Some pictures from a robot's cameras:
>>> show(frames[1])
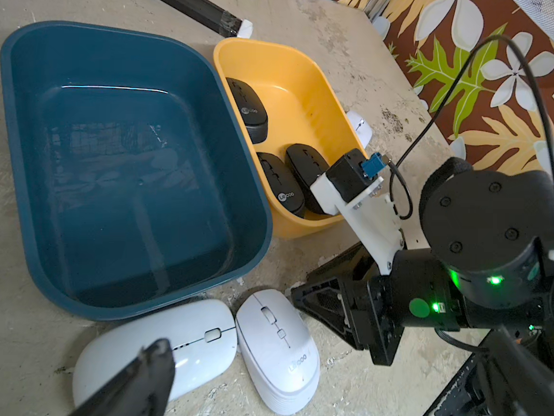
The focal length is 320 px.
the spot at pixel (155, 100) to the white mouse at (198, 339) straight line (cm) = 24.2
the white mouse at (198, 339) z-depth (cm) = 27.5
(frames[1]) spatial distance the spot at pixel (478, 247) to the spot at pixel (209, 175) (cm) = 28.0
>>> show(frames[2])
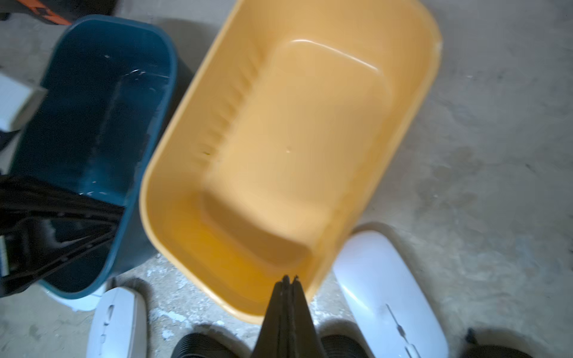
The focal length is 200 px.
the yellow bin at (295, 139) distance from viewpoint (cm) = 20.9
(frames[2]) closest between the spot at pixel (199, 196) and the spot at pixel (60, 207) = spot at pixel (60, 207)
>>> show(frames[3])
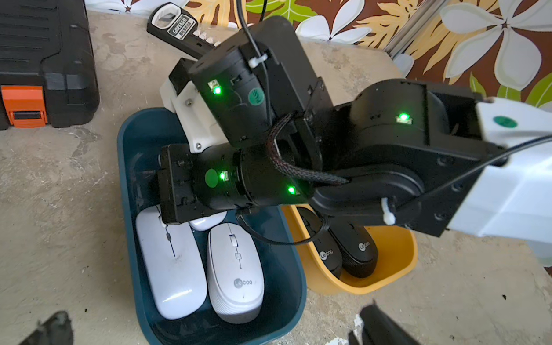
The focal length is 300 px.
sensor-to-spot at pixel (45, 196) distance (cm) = 27.5
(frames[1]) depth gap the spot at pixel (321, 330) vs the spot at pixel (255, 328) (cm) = 5.1
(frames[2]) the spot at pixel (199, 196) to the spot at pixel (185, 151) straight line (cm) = 5.5
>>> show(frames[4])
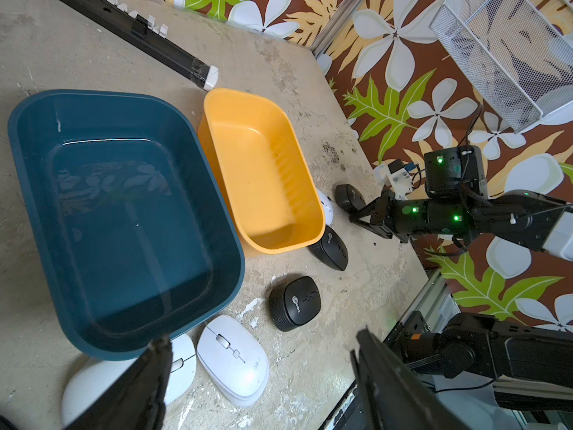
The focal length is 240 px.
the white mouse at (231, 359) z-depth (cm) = 26.3
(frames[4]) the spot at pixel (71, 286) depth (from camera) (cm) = 21.4
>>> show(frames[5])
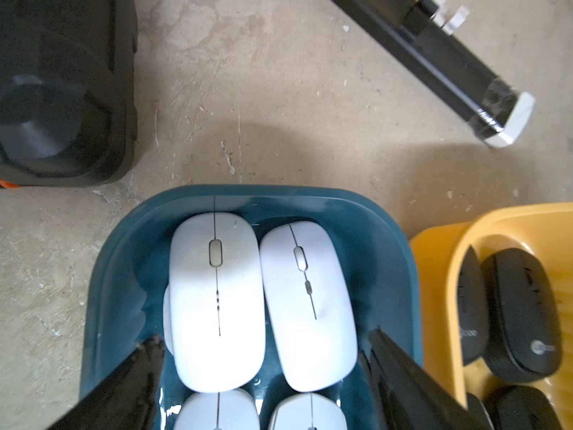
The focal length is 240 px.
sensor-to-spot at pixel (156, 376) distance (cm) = 8.6
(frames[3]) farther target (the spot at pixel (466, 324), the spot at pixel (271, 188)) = spot at pixel (466, 324)
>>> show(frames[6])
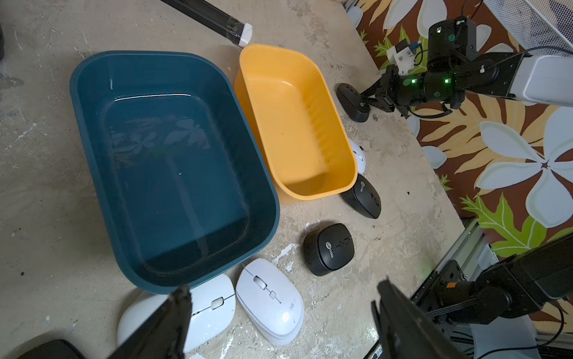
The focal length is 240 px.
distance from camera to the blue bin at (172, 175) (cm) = 29.9
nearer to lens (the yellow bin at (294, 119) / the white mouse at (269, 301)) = white mouse
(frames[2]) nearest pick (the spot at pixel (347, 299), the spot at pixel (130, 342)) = spot at pixel (347, 299)
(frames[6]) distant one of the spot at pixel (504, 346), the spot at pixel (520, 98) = spot at pixel (504, 346)
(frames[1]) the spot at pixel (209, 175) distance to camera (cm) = 36.6
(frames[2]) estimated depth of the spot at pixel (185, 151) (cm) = 18.5
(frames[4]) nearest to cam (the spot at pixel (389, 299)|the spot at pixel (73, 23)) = spot at pixel (73, 23)
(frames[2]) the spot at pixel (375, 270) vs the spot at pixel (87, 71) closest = spot at pixel (375, 270)
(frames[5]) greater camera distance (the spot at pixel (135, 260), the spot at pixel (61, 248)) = spot at pixel (61, 248)
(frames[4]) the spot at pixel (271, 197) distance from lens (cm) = 41.6
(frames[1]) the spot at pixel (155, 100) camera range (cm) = 37.9
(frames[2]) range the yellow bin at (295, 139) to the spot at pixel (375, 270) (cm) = 13.3
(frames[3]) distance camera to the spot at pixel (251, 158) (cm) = 20.4
